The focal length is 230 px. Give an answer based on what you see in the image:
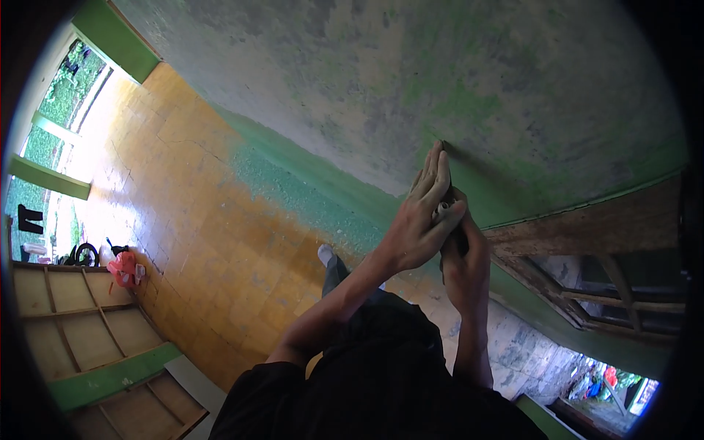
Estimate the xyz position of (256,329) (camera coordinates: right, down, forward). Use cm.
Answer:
(-70.0, 79.6, 141.3)

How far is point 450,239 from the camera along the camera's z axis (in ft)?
0.841

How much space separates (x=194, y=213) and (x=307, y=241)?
99.2cm

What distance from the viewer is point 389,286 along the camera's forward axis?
1348 mm

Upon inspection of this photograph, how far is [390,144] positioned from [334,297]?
27.0 centimetres

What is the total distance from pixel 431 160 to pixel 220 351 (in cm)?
192.5

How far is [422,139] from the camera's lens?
30.6 centimetres

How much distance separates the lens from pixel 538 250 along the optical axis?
34.9cm

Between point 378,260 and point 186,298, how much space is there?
6.274ft

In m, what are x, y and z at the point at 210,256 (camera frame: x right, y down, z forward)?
(-1.098, 0.273, 1.485)

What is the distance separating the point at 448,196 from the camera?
10.50 inches

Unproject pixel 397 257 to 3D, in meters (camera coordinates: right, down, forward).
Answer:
(0.056, 0.045, 0.274)

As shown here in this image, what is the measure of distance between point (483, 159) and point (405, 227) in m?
0.140

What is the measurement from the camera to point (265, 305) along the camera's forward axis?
144.3cm

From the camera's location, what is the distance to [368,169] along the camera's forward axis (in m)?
0.570

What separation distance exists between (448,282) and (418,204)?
0.328 feet

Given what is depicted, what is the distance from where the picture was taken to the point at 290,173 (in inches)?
61.35

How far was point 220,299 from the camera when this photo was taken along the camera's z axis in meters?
1.439
